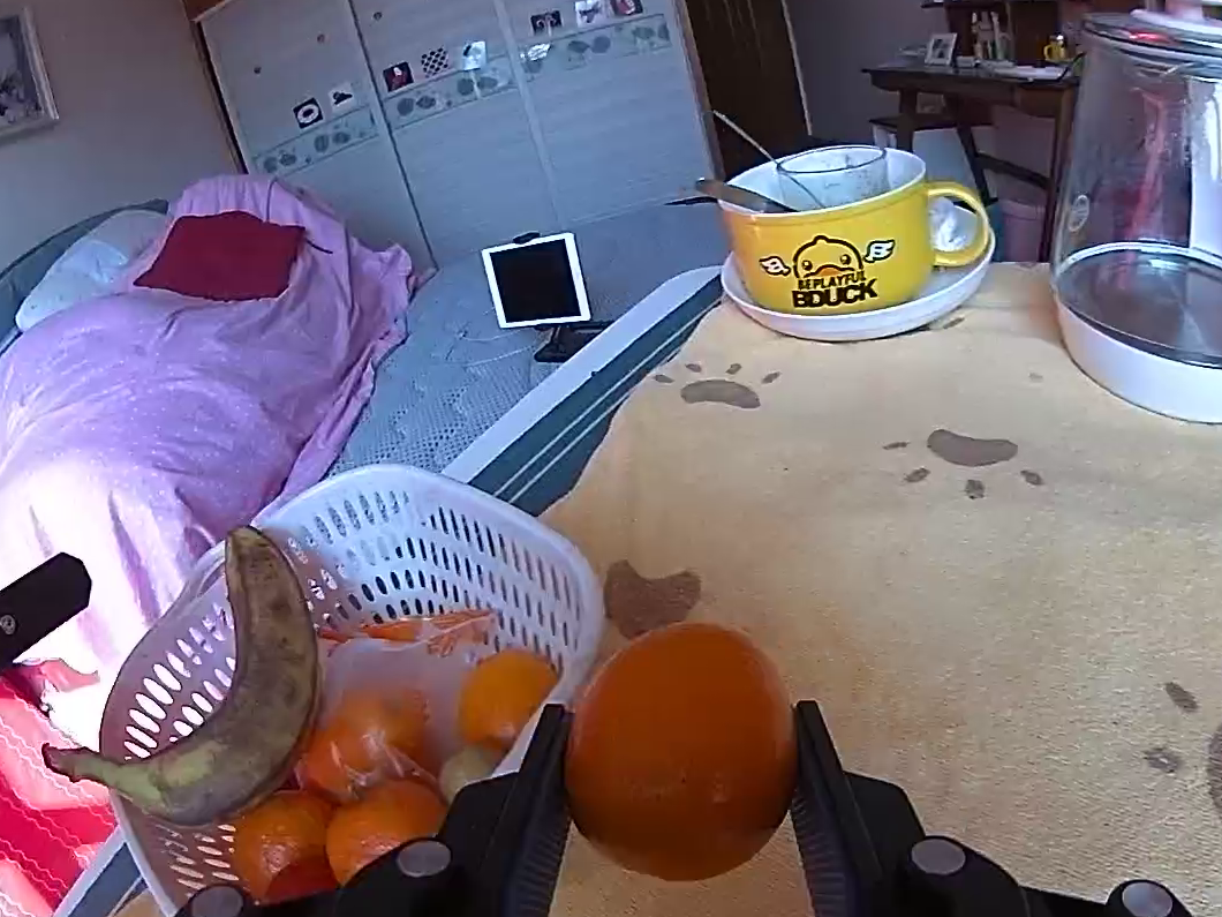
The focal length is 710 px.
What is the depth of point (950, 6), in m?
1.966
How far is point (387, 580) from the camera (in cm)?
28.3
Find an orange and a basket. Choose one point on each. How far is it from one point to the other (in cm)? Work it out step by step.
Orange: pixel (683, 730), depth: about 9.9 cm
Basket: pixel (382, 543), depth: about 27.7 cm
Offset across the image: about 12.6 cm
Depth offset = 27.7 - 9.9 = 17.8 cm
Total distance = sqrt(offset across the image^2 + depth offset^2) = sqrt(12.6^2 + 17.8^2) = 21.8 cm
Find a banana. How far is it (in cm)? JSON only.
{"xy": [215, 772], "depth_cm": 16.8}
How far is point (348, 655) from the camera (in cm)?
22.8
